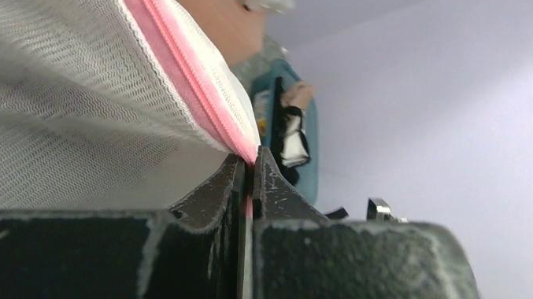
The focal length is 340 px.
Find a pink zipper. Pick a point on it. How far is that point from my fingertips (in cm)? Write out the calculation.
Where the fingertips would meet: at (253, 152), depth ≈ 14.9 cm
Pink zipper: at (149, 9), depth ≈ 12.4 cm
Forward = object depth - fingertip depth = 12.4 - 14.9 = -2.5 cm
Right of the fingertips ≈ -3.7 cm
Down from the fingertips ≈ -5.5 cm
Total distance = √(forward² + right² + down²) = √((-2.5)² + (-3.7)² + (-5.5)²) = 7.1 cm
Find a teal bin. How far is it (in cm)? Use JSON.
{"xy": [281, 68], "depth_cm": 90.0}
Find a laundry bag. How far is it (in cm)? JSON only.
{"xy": [93, 109], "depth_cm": 14.3}
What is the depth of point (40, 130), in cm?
14.9
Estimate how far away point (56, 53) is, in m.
0.14
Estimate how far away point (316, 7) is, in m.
0.94
